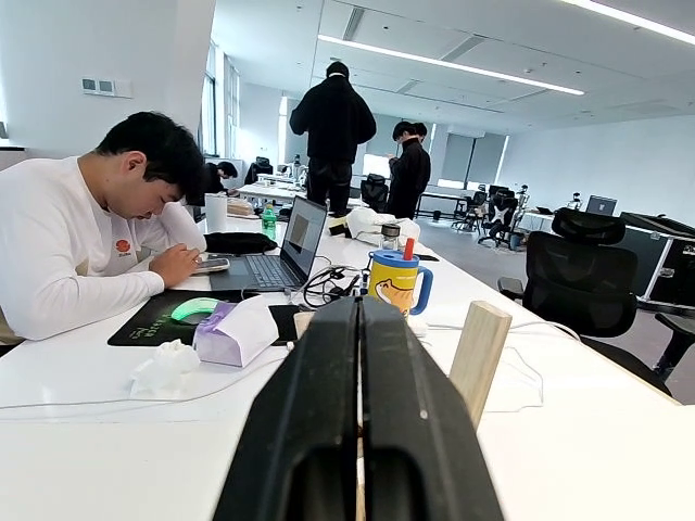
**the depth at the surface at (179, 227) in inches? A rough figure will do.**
Around 42in.

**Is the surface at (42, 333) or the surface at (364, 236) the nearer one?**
That would be the surface at (42, 333).

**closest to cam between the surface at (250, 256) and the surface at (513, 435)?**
That's the surface at (513, 435).

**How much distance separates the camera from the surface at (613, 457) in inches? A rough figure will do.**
About 18in from the camera.

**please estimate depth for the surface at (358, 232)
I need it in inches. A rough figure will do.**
65in.

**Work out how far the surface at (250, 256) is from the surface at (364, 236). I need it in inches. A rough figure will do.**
My estimate is 26in.

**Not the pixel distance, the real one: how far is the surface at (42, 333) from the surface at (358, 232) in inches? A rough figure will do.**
Looks like 50in.

